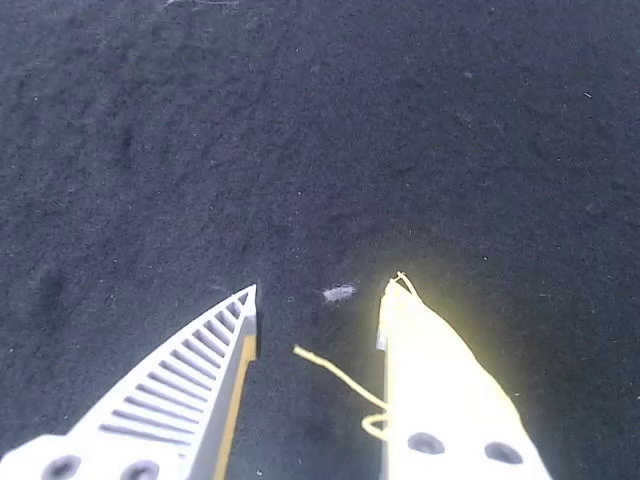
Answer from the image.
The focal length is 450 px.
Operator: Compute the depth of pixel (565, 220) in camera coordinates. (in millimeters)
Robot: Approximately 211 mm.
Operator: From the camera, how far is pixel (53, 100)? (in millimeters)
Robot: That's 221 mm.
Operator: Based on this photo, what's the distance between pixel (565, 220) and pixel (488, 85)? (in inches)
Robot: Just about 3.3 in.
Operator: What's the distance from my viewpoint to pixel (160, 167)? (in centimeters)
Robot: Maybe 21.0 cm.
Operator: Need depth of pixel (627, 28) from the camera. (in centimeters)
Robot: It's 27.4 cm away.
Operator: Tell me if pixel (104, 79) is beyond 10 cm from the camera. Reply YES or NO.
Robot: YES.
